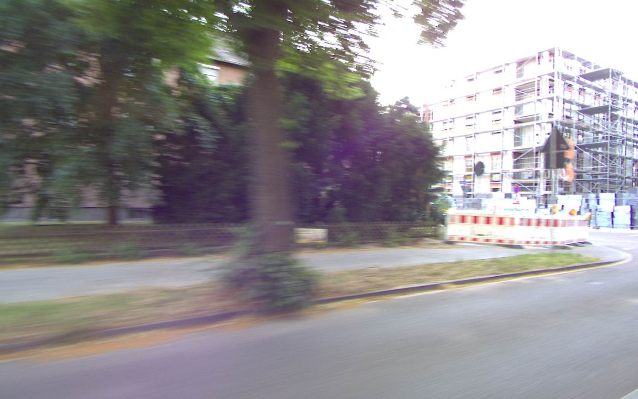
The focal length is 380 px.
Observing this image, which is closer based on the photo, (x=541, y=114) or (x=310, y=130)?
(x=310, y=130)

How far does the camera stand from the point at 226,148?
11.2 meters

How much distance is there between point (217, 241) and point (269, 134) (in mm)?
4536

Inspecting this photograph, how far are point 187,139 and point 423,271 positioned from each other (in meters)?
8.69

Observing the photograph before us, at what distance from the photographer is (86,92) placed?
9589 millimetres

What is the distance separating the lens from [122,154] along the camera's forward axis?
1016 cm

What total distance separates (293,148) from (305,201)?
287 cm

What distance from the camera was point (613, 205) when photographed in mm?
30493

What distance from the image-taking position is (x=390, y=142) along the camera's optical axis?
41.2 feet

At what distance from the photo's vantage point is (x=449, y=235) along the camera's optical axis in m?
13.3

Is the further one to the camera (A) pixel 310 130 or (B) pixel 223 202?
(A) pixel 310 130

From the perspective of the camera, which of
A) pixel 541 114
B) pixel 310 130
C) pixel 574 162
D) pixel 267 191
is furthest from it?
pixel 574 162

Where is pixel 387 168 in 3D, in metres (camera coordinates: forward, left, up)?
(12.85, -2.30, 1.00)

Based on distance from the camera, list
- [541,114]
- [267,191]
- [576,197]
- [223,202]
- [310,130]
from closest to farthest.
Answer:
[267,191] → [223,202] → [310,130] → [576,197] → [541,114]

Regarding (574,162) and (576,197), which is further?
(574,162)

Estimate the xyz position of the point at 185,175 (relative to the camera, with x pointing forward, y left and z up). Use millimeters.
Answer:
(10839, 3914, 679)

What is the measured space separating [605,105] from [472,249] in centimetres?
3254

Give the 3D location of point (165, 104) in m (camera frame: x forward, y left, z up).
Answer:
(10.05, 4.19, 2.47)

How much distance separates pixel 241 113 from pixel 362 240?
574 centimetres

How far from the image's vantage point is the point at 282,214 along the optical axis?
18.8 feet

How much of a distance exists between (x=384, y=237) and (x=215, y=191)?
541 centimetres

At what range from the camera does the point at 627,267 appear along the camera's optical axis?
30.0 ft

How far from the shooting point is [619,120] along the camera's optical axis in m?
42.2
